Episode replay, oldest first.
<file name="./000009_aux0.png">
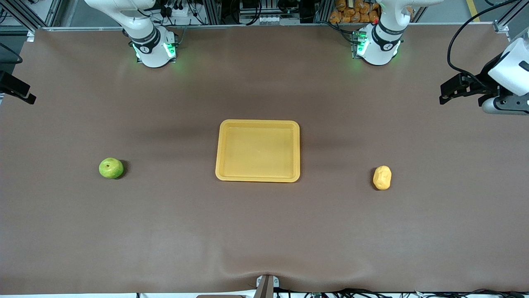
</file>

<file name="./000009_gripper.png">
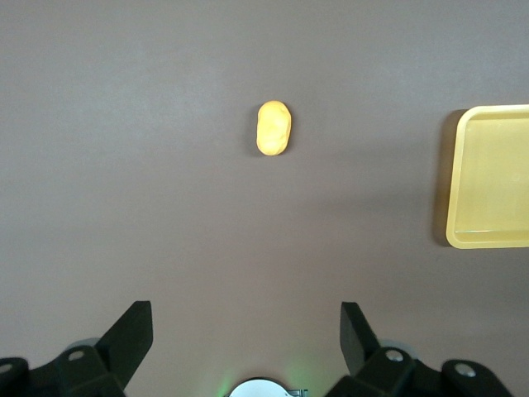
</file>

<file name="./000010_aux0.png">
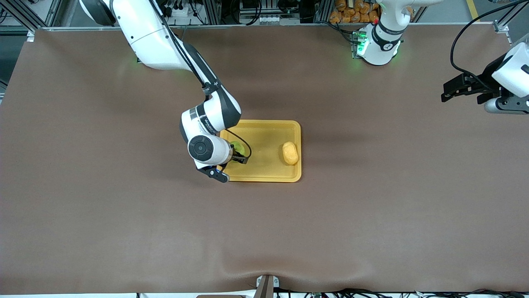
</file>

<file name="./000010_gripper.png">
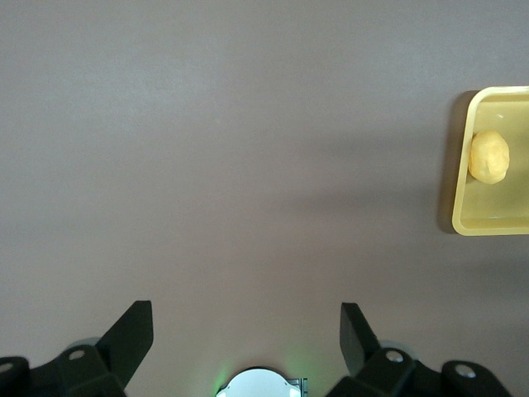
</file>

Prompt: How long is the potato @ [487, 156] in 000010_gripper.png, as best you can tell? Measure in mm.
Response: ~91mm

